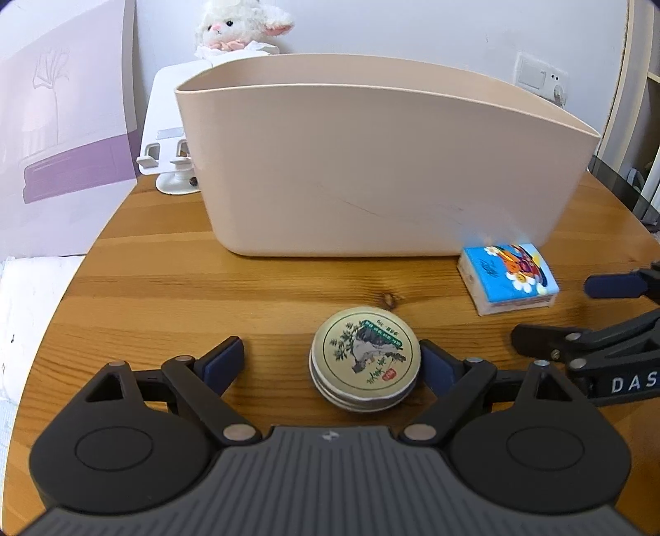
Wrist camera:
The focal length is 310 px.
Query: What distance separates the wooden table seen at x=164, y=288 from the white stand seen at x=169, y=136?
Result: It's about 15.2 centimeters.
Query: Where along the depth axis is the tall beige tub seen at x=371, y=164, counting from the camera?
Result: About 15.0 centimeters.
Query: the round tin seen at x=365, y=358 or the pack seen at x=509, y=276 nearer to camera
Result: It's the round tin.
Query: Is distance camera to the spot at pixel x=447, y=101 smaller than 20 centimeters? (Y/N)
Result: Y
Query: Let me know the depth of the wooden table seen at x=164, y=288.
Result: Close to 19.3 centimeters.
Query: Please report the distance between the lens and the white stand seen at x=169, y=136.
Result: 24.3 centimeters from the camera.
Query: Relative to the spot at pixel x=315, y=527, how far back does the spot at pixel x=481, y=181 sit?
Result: The spot at pixel x=481, y=181 is 12.2 centimeters farther back.
